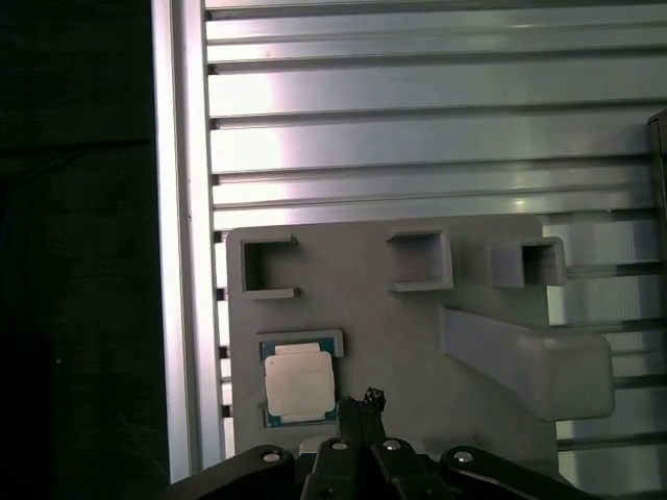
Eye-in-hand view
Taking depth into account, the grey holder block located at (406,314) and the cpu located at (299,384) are 8.5 centimetres apart.
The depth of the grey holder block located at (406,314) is 28.0 centimetres.
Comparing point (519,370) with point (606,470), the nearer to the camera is point (519,370).
